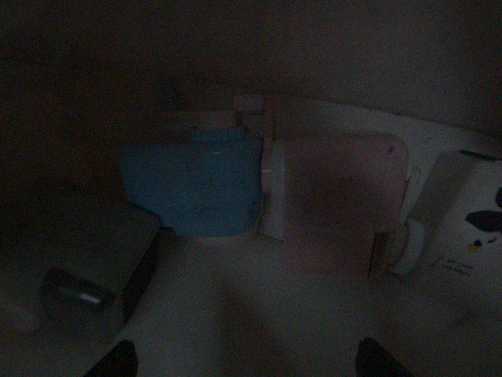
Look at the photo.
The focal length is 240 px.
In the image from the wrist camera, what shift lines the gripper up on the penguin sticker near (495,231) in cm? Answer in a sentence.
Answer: It needs 12.8 centimetres right and 2.4 centimetres up.
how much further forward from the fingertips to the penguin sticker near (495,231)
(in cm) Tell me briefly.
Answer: 4.8 centimetres in the pointing direction.
